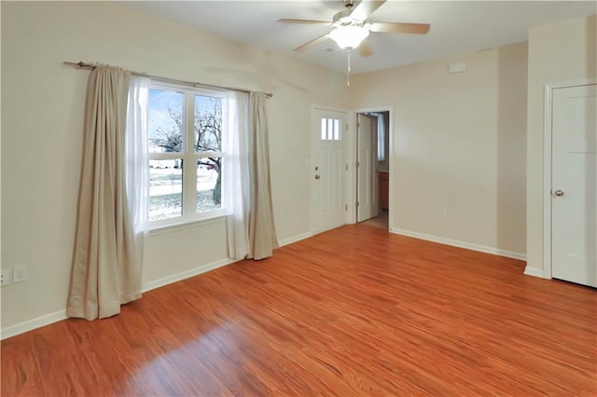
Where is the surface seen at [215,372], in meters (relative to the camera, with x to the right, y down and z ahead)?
(-0.51, 1.06, 2.00)

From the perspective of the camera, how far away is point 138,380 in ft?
6.30

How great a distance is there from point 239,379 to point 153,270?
173 cm

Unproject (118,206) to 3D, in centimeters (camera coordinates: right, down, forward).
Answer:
(-151, 7, 274)

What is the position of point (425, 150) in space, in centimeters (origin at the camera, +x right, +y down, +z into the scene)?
(189, -71, 485)

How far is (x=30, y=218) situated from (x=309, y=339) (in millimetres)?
2251

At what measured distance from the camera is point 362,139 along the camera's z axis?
5926mm

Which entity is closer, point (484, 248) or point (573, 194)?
point (573, 194)

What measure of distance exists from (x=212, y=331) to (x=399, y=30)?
2751 millimetres

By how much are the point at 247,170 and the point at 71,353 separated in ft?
7.69

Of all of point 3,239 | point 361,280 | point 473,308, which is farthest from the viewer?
point 361,280

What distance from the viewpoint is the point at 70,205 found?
263 centimetres

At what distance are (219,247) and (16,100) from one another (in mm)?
2246

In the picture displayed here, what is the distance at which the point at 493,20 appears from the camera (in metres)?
3.25

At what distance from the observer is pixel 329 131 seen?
5395mm

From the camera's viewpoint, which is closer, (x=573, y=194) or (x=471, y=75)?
(x=573, y=194)

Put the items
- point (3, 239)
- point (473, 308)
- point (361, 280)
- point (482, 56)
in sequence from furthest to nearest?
point (482, 56), point (361, 280), point (473, 308), point (3, 239)

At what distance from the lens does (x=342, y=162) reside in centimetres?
570

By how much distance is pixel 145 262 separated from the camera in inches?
124

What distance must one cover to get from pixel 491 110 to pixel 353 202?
2.57 metres

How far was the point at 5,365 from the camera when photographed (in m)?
2.05

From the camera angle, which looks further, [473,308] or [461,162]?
[461,162]

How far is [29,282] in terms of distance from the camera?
2.48m
